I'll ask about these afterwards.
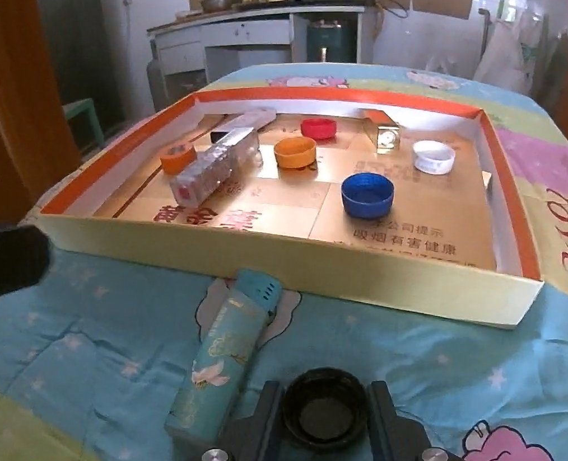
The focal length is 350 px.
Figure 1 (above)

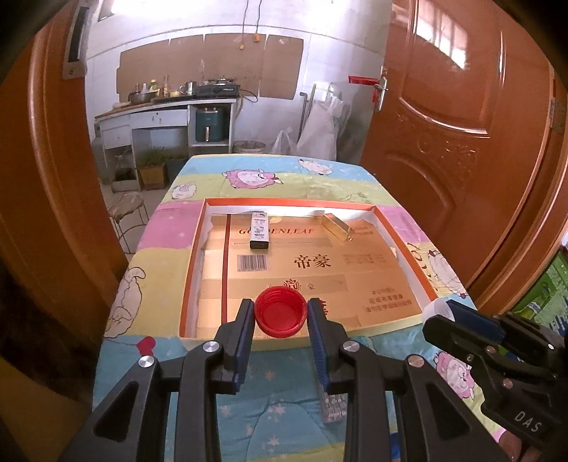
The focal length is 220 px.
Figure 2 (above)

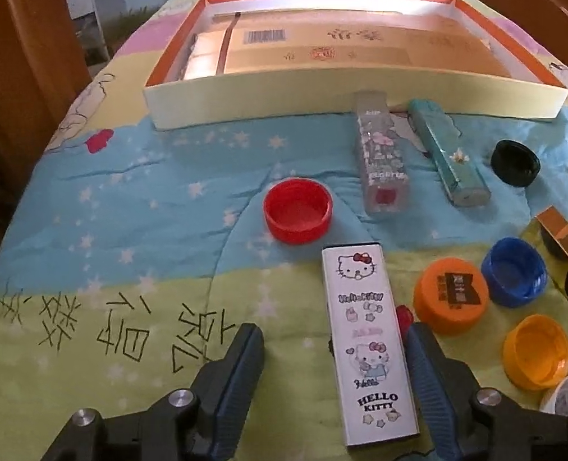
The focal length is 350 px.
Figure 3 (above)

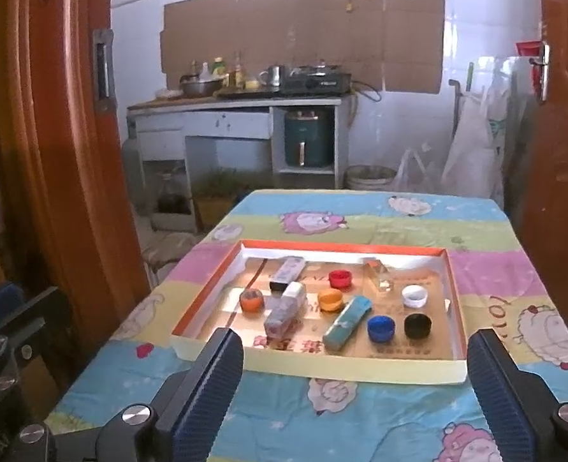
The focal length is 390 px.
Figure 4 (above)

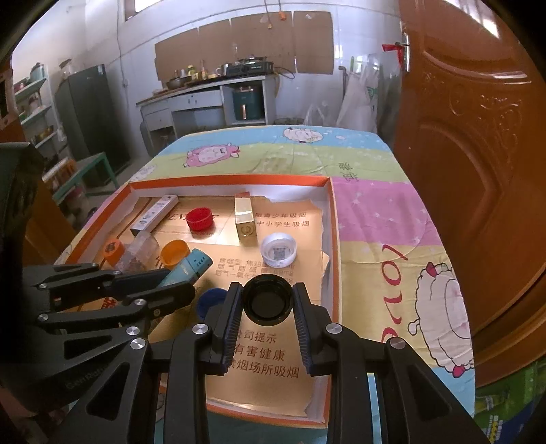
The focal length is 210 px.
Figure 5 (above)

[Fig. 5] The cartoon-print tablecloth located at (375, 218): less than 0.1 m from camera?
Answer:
no
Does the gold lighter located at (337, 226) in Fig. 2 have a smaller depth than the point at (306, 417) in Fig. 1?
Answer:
no
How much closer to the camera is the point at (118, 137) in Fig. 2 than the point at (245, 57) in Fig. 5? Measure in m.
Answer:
0.204
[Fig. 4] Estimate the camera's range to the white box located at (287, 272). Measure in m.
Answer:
0.522
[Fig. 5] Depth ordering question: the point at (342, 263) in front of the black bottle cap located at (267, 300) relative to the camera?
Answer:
no
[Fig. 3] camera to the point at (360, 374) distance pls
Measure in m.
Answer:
0.106
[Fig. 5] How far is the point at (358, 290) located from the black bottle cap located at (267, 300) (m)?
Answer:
0.088
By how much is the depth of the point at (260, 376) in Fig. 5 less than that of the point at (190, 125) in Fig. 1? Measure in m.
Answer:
0.241
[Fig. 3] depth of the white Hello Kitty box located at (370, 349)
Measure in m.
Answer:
0.111
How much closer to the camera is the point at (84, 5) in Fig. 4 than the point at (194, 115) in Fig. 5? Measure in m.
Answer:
1.359
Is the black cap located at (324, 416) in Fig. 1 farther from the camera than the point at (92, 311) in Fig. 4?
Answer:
no
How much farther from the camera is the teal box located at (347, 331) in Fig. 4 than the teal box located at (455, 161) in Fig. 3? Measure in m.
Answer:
0.246
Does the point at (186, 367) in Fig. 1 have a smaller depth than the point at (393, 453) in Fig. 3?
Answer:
no
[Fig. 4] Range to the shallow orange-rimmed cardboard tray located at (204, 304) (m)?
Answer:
0.472
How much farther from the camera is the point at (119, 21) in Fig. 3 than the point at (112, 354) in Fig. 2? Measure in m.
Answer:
1.405
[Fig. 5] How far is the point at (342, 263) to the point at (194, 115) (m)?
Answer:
2.069
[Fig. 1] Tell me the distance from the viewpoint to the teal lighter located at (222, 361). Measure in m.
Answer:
0.126
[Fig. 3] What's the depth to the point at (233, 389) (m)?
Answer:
0.087
